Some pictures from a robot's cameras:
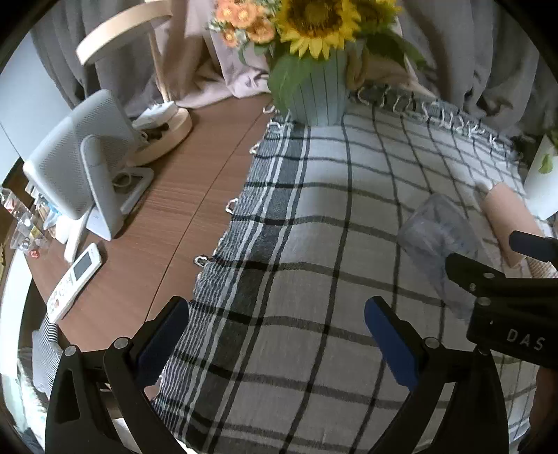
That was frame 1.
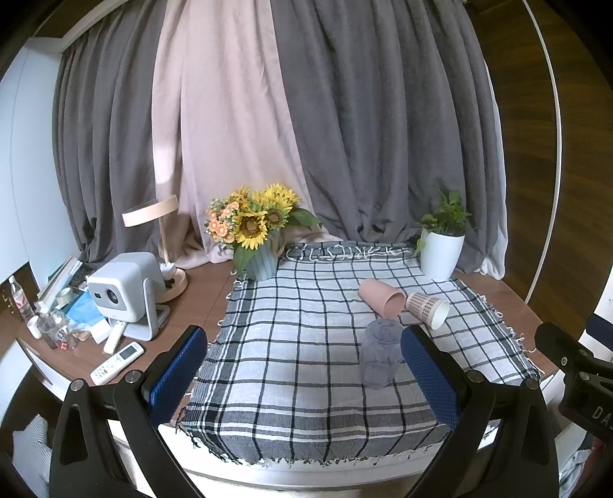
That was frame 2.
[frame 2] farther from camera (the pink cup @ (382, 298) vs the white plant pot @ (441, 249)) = the white plant pot
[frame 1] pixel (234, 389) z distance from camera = 0.151m
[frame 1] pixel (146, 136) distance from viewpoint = 0.308m
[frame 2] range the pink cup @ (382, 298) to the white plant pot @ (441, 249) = 0.268m
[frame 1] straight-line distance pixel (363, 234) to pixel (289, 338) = 0.128m
